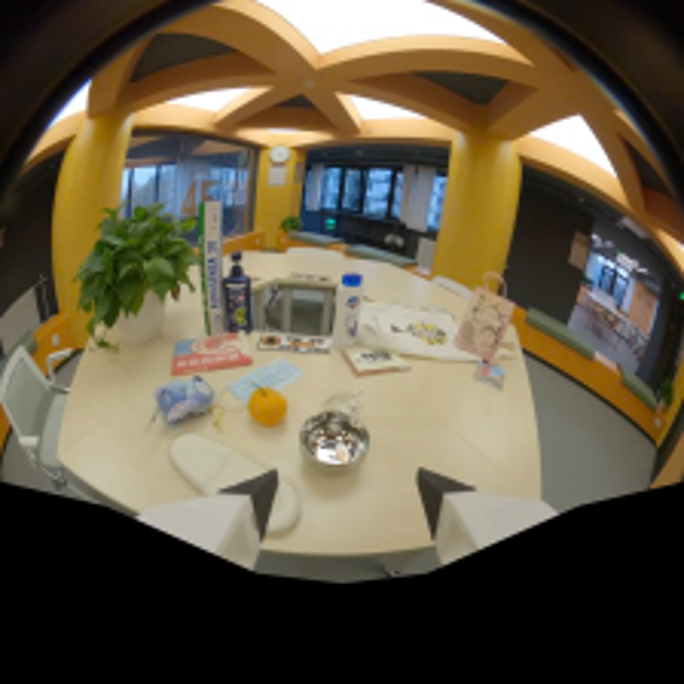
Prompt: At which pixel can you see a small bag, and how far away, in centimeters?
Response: x=487, y=325, 76.3 cm

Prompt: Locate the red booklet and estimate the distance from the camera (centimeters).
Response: x=209, y=355, 61.9 cm

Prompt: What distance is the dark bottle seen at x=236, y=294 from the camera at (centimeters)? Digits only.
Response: 67.8

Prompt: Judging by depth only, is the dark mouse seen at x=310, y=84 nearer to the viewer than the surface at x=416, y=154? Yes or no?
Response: dark mouse not visible

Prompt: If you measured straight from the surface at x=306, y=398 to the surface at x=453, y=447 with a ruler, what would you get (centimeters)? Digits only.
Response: 32.1

